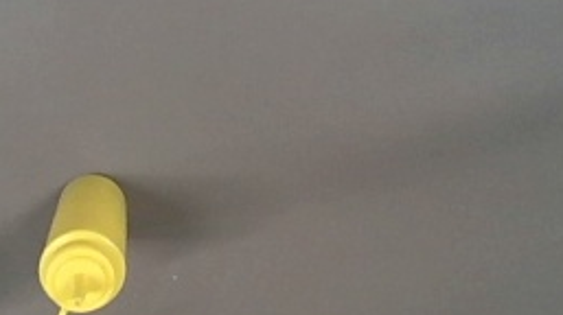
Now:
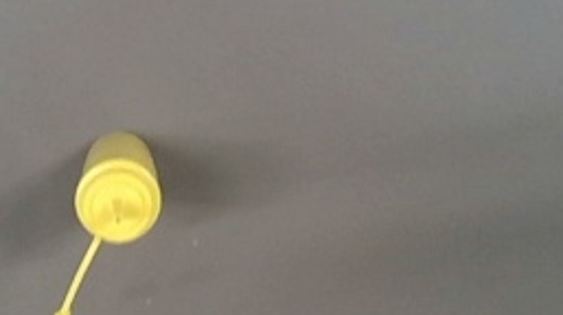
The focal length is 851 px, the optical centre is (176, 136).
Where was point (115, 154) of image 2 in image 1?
[78, 221]
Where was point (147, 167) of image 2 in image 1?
[112, 228]
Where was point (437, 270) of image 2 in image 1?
[422, 290]
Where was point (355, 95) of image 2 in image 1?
[329, 122]
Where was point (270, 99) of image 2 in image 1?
[242, 132]
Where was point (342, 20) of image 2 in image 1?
[311, 47]
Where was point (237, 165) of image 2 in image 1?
[212, 199]
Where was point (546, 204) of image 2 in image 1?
[531, 219]
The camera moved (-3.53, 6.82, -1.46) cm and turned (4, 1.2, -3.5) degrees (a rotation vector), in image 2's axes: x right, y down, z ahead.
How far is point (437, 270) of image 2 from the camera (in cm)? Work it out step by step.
Same point in image 1: (422, 290)
Lens distortion: small
With the camera's turn undone = (422, 290) rotated by (-4, -1.2, 3.5) degrees = (395, 366)
Disparity in y = 366 - 270 = 96 px
Pixels from centre = 366 - 136 = 230 px
Depth = (focal length × move down - pixels from centre × move ahead) / disparity = (851 × 6.82 - 230 × (-1.46)) / 96 = (5803.82 - (-335.8)) / 96 = 6139.62 / 96 = 64.0 cm
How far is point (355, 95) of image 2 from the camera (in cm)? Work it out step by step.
Same point in image 1: (329, 122)
Lens distortion: small
With the camera's turn undone = (329, 122) rotated by (-4, -1.2, 3.5) degrees = (310, 190)
Disparity in y = 190 - 95 = 95 px
Pixels from centre = 190 - 136 = 54 px
Depth = (focal length × move down - pixels from centre × move ahead) / disparity = (851 × 6.82 - 54 × (-1.46)) / 95 = (5803.82 - (-78.84)) / 95 = 5882.66 / 95 = 61.9 cm
